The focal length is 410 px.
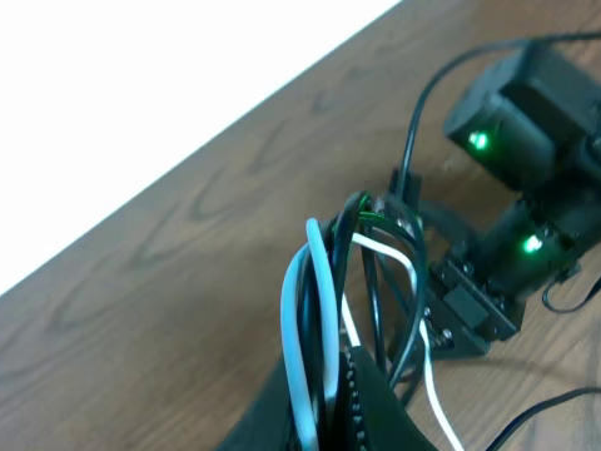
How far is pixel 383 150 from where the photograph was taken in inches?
21.29

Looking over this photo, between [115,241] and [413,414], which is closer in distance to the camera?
[413,414]

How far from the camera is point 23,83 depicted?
0.433 meters

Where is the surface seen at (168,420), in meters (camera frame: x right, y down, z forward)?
(-0.126, 0.187, 0.397)

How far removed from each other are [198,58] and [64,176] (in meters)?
0.224

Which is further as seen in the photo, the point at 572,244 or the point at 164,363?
the point at 164,363

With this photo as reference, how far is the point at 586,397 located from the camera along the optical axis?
331 mm

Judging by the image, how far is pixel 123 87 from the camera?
0.502 m

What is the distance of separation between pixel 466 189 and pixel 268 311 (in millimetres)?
272

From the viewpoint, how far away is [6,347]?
0.483m

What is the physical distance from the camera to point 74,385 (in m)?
0.438

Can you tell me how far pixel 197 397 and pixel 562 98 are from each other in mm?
389

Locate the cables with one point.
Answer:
(363,239)

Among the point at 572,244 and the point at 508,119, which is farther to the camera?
the point at 572,244

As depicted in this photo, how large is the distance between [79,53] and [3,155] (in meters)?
0.138

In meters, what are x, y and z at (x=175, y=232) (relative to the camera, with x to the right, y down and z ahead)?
(-0.158, 0.009, 0.532)

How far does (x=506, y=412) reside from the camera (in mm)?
338

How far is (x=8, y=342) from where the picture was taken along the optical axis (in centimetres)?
48.6
